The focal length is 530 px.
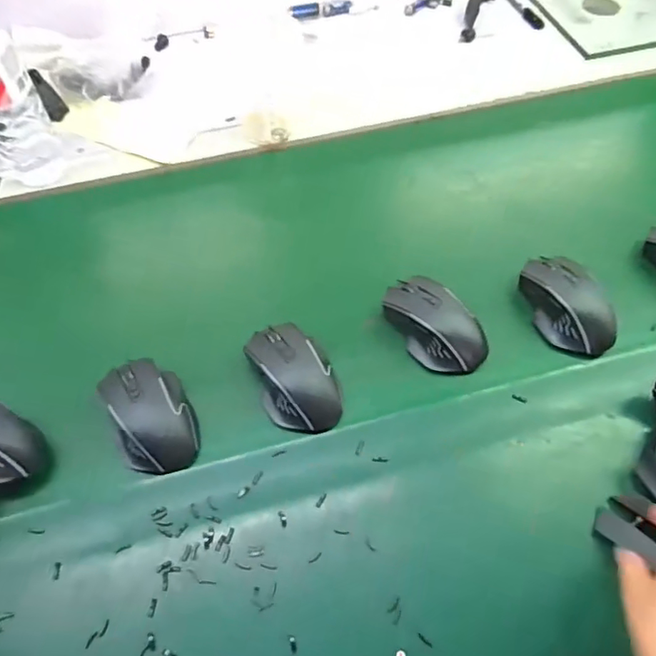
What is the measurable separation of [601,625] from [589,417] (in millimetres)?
182

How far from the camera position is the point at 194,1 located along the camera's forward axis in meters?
0.845

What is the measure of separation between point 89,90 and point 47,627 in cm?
65.5

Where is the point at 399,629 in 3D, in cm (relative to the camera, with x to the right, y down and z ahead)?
(5.5, 23.3, 39.0)

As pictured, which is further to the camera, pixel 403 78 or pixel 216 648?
pixel 403 78

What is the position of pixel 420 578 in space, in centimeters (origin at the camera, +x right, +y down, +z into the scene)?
(7.4, 20.4, 41.4)

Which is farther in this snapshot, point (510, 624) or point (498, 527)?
point (498, 527)

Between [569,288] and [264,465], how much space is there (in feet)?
1.131

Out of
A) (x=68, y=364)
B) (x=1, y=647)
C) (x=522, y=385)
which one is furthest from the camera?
(x=68, y=364)

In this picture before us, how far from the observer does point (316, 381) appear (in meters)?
0.493

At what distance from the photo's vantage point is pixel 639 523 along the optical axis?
1.404 feet

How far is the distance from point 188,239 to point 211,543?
48.7 cm

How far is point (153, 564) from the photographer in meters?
0.409

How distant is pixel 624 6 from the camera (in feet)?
2.936

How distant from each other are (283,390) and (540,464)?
0.240m

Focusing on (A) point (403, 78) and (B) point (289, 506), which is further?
(A) point (403, 78)

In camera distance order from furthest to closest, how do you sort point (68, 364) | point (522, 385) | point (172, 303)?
1. point (172, 303)
2. point (68, 364)
3. point (522, 385)

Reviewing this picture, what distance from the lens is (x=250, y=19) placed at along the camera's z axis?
85.6 centimetres

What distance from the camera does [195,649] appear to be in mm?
378

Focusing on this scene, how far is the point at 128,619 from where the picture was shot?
385 mm

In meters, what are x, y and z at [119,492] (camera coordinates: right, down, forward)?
(-0.185, 0.147, 0.450)

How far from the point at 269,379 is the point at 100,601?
22.9 cm

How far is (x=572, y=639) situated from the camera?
1.271 feet
